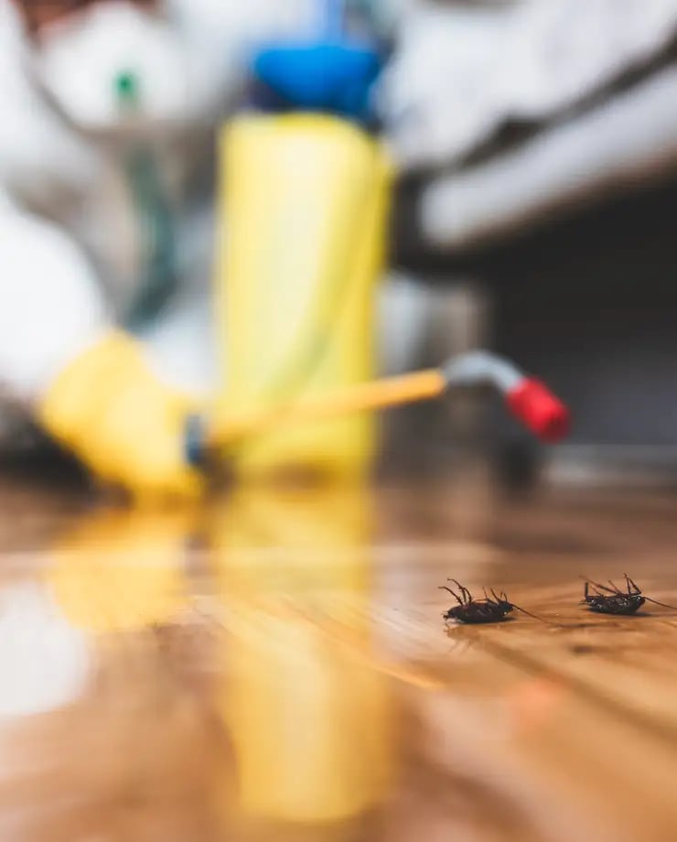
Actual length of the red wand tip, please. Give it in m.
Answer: 0.06
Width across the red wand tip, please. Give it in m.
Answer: 0.03
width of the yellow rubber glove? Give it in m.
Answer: 0.11
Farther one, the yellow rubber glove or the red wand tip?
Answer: yellow rubber glove
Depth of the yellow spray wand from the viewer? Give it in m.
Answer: 1.47
